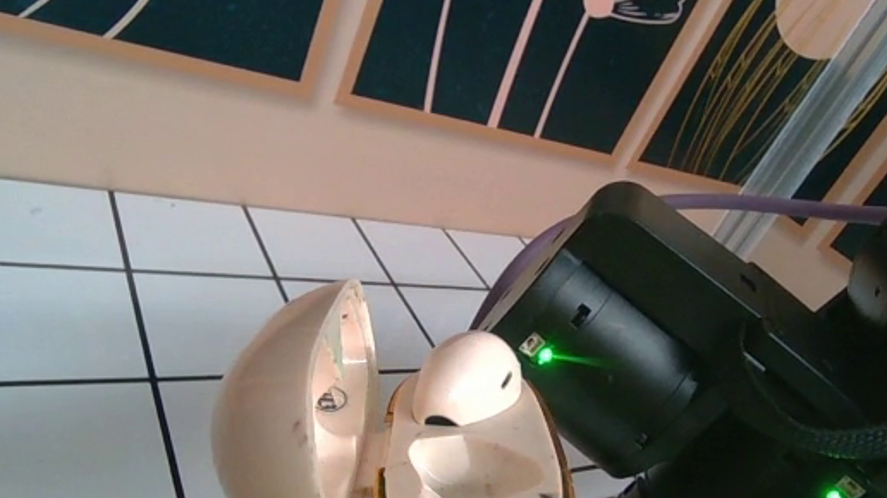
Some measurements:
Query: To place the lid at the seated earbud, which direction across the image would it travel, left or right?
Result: right
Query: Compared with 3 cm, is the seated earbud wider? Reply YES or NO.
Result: NO.
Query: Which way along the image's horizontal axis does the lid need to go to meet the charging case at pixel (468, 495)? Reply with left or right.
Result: right
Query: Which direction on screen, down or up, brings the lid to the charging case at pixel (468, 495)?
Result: down
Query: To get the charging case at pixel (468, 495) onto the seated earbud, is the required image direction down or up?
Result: up
